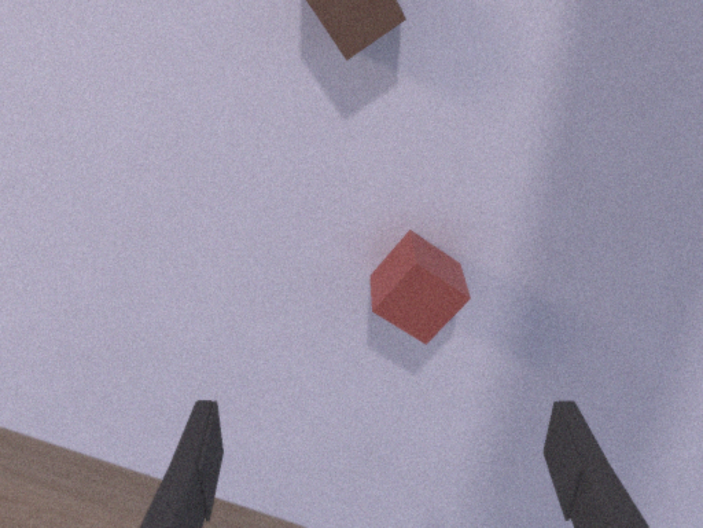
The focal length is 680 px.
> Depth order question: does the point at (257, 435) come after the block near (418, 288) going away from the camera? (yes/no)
yes
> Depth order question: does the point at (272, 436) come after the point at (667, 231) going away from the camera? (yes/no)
yes
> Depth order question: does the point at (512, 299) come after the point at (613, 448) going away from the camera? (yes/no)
no
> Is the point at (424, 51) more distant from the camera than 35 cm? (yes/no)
no
